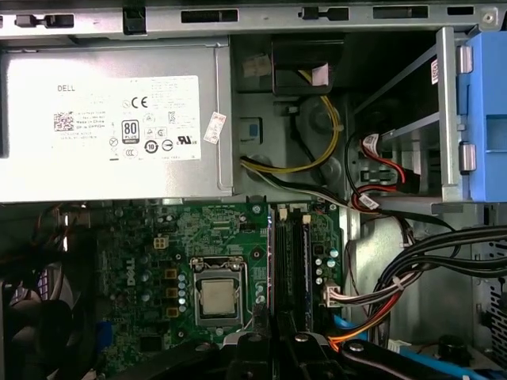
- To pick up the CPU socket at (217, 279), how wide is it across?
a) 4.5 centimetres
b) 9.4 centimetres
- a)
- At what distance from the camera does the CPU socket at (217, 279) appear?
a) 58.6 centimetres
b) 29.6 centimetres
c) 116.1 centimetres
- b)
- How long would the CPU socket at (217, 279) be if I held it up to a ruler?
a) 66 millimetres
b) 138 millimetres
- a)
